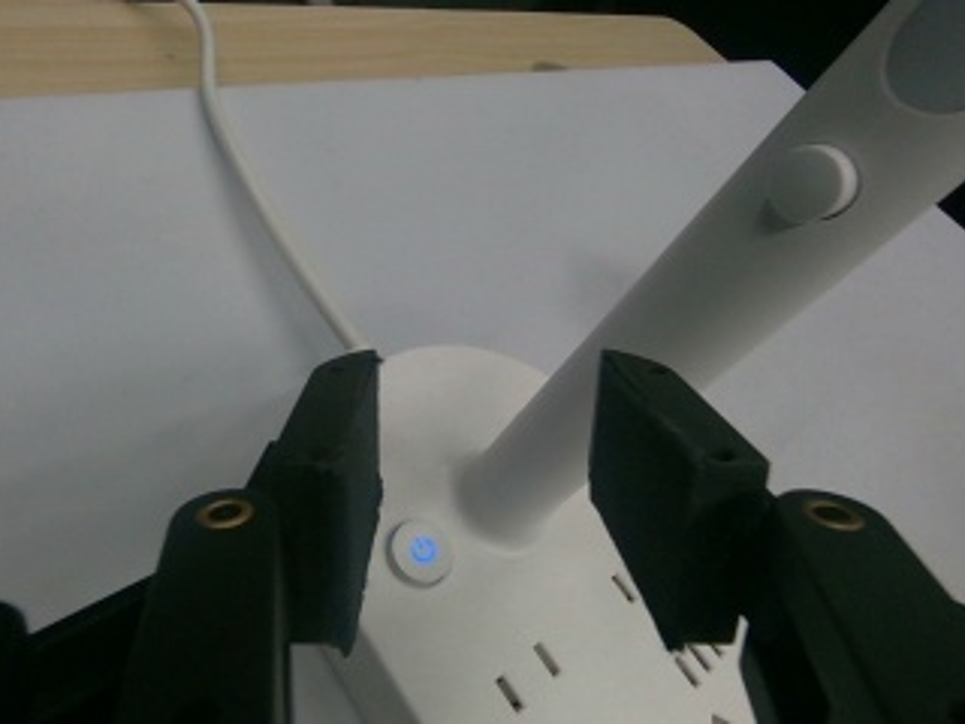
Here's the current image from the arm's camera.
Planning a pinch grasp: is the small blue-lit round button at (417, 541) narrower than the 3.2 centimeters finger gap? Yes or no? -> yes
